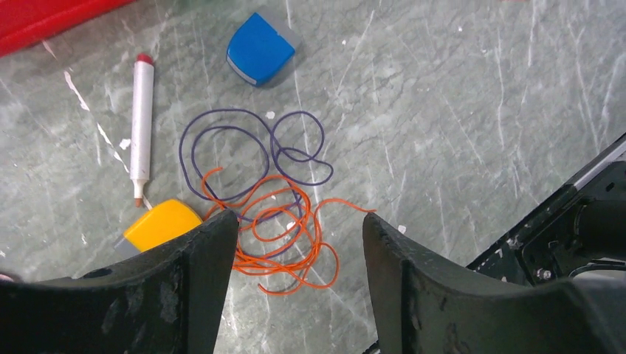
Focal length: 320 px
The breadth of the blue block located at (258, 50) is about 0.054 m.
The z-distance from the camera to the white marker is 0.231 m.
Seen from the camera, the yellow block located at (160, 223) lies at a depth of 0.222 m.
